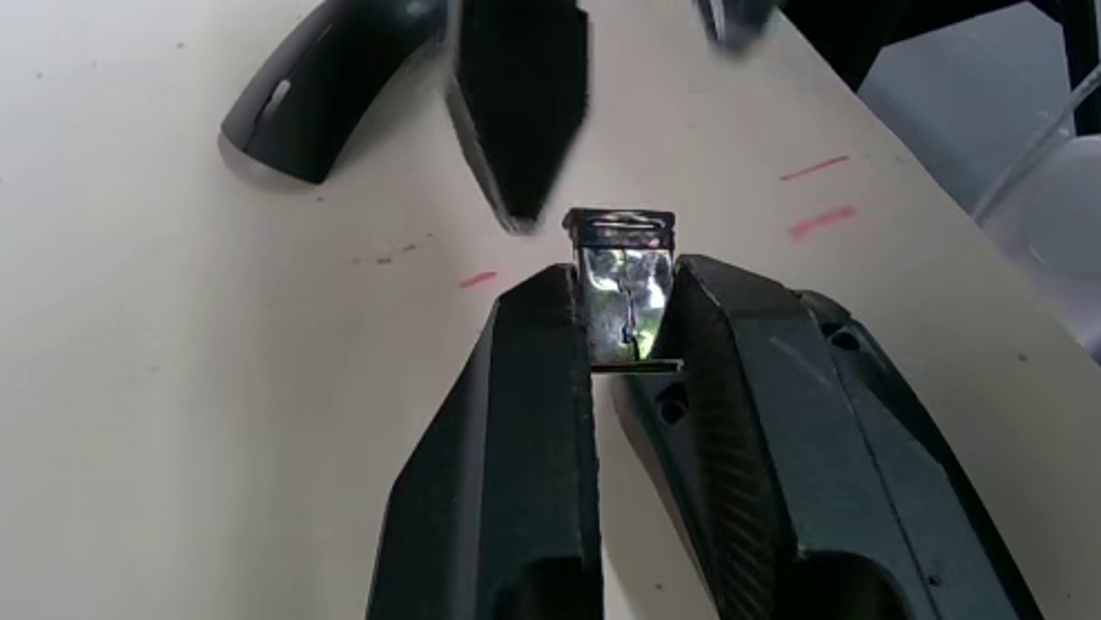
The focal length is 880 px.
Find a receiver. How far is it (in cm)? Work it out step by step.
Pixel: (618, 264)
Edges: (619, 210), (619, 366)
Span in pixels = 366 - 210 = 156 px
True span: about 1.9 cm
Distance from the camera = focal length * true span / span in pixels = 880 * 1.9 / 156 = 10.7 cm
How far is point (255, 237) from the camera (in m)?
0.294
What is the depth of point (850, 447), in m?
0.065
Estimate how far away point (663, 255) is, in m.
0.104
